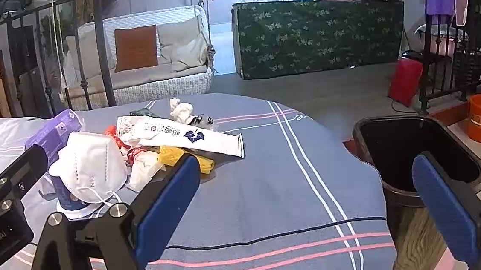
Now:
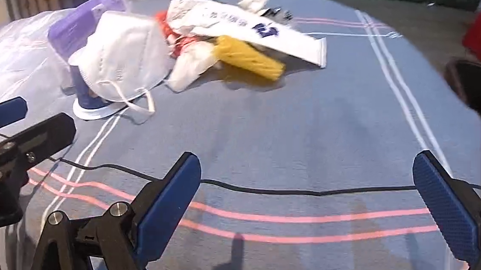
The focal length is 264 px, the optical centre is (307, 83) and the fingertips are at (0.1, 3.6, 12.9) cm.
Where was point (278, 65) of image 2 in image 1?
[208, 162]
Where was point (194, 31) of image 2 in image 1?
[140, 143]
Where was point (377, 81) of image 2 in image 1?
[286, 158]
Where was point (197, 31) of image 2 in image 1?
[143, 143]
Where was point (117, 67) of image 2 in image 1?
[89, 177]
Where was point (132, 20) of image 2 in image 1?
[93, 138]
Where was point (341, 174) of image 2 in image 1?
[263, 228]
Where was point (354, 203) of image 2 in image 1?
[274, 244]
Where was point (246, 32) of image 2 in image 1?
[180, 139]
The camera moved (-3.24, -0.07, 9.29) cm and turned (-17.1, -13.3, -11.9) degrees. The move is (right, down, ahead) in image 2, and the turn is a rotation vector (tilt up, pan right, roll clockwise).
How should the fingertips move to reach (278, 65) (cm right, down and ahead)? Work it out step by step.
Match in image 1: (208, 162)
Lens distortion: too large to triangulate
Depth: about 27.5 cm
Right of the camera = (x - centre x) * depth / focal length = (278 - 307) * 27.5 / 264 = -3.0 cm
Down from the camera = (y - centre y) * depth / focal length = (65 - 83) * 27.5 / 264 = -1.9 cm
From the fingertips = (right, down, depth) - fingertips = (-3.0, -1.9, 27.5) - (0.1, 3.6, 12.9) = (-3.1, -5.5, 14.6) cm
Would the fingertips close on that exact spot? no
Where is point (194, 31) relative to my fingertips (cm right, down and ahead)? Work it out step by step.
Match in image 1: (140, 143)
Lens distortion: too large to triangulate
Depth: about 29.6 cm
Right of the camera: about -13.8 cm
Down from the camera: about -6.3 cm
From the fingertips = (right, down, depth) - fingertips = (-13.8, -6.3, 29.6) - (0.1, 3.6, 12.9) = (-13.9, -9.9, 16.7) cm
Would the fingertips close on that exact spot? no
